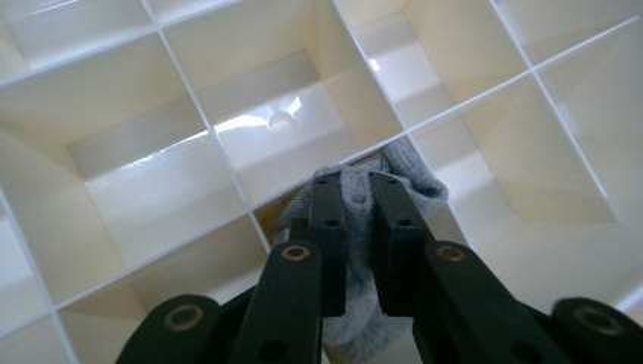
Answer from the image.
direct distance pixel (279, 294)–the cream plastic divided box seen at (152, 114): 0.189 m
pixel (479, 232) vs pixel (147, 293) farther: pixel (479, 232)
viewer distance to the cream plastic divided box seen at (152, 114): 0.210 m
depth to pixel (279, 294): 0.063 m
